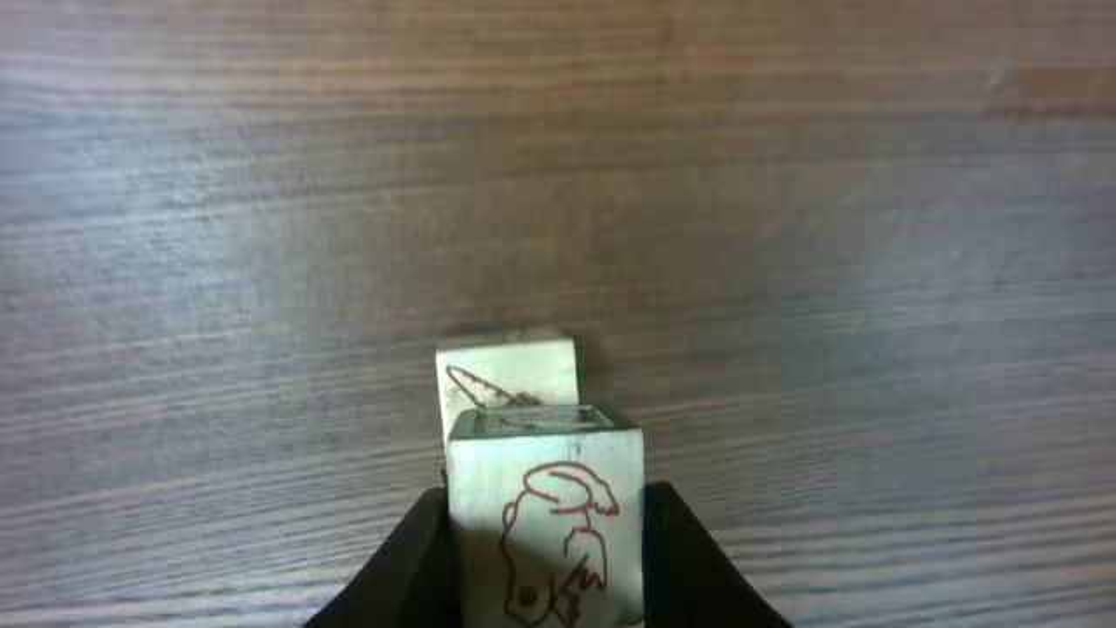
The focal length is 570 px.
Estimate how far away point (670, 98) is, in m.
0.158
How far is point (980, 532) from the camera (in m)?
0.179
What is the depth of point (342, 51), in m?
0.145
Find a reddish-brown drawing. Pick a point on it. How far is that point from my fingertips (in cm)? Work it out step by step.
Where the fingertips would meet: pixel (552, 516), depth ≈ 9.5 cm
Reddish-brown drawing: pixel (564, 496), depth ≈ 8.3 cm
Ahead = object depth - fingertip depth = 8.3 - 9.5 = -1.2 cm
Right of the fingertips ≈ 0.2 cm
Down from the fingertips ≈ -0.7 cm
Distance = sqrt(ahead^2 + right^2 + down^2) = sqrt((-1.2)^2 + 0.2^2 + (-0.7)^2) = 1.4 cm
